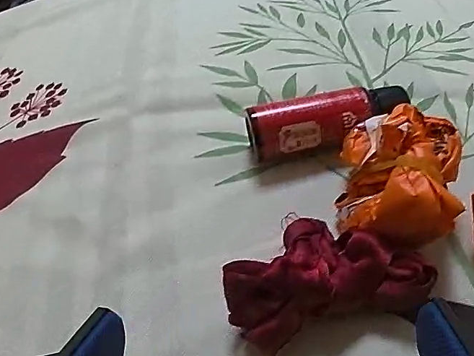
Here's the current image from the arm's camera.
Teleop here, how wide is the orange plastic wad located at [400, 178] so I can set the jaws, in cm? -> 3.9 cm.
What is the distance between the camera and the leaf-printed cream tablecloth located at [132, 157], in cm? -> 20.2 cm.
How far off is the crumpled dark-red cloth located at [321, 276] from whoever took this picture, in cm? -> 12.8 cm.
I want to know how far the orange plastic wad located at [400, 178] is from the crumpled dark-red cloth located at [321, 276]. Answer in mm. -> 40 mm.
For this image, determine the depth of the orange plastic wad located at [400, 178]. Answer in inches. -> 5.3 in.
